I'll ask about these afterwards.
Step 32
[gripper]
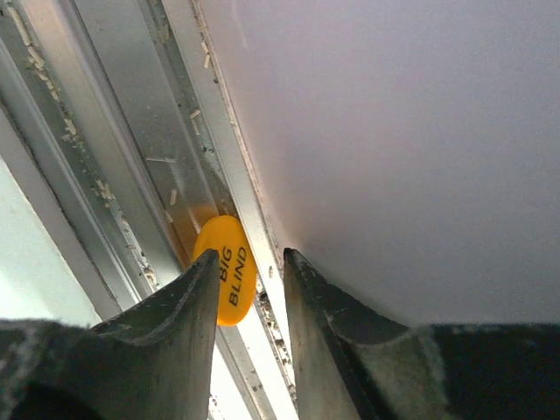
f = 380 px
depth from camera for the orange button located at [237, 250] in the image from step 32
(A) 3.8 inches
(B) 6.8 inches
(B)
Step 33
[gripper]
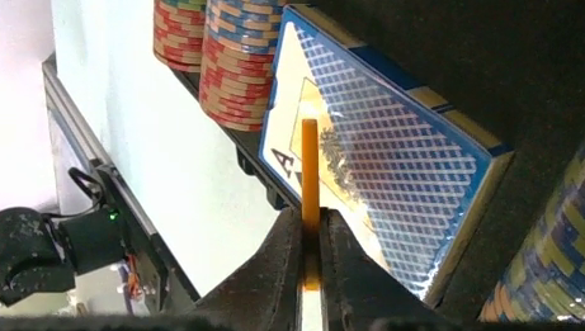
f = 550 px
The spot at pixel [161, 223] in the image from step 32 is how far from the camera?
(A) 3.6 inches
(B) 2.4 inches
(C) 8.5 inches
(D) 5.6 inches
(D)
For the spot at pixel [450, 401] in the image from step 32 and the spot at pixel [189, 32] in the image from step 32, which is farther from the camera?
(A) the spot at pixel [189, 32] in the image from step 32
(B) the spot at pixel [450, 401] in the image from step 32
(A)
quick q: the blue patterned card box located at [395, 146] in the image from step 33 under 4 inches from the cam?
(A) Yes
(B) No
(B)
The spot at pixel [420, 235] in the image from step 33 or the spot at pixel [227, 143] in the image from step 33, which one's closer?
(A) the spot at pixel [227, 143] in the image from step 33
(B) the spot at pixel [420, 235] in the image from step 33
(B)
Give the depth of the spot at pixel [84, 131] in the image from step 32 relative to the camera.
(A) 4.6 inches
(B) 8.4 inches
(A)
